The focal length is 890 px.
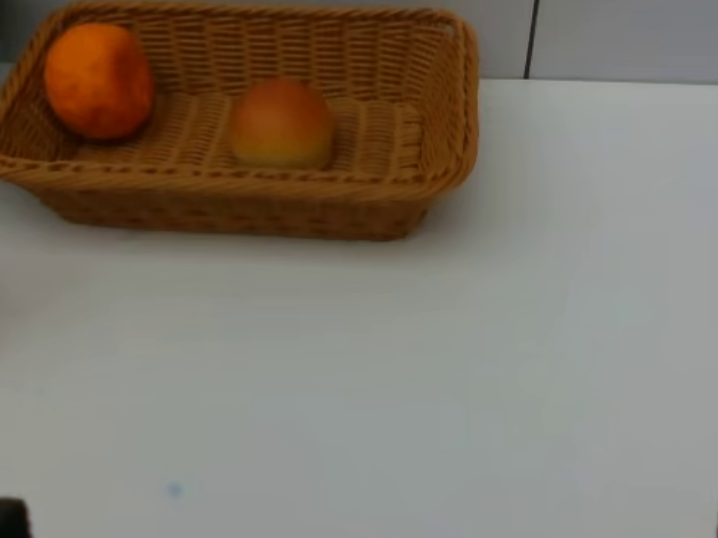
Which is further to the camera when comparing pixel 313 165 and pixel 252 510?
pixel 313 165

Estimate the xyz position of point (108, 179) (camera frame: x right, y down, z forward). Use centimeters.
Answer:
(-13.8, -4.9, 49.0)

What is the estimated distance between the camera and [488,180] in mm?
587

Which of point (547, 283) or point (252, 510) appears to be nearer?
point (252, 510)

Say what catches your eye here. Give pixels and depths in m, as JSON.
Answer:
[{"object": "tan basket", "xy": [229, 207], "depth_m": 0.515}]

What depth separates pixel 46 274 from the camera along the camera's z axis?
0.53 m

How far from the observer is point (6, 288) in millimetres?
526

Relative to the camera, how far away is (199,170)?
0.49 m

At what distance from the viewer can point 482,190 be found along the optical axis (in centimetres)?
58.0

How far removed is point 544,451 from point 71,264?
30.0 centimetres

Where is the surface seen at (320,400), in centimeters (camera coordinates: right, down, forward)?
(-2.0, 6.8, 46.0)

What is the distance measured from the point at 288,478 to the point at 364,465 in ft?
0.12

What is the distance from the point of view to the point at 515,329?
0.49 m

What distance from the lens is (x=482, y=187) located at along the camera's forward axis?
0.58m

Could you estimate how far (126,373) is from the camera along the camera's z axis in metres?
0.48

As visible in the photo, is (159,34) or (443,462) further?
(159,34)

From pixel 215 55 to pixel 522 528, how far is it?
389mm

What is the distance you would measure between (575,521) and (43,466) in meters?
0.26
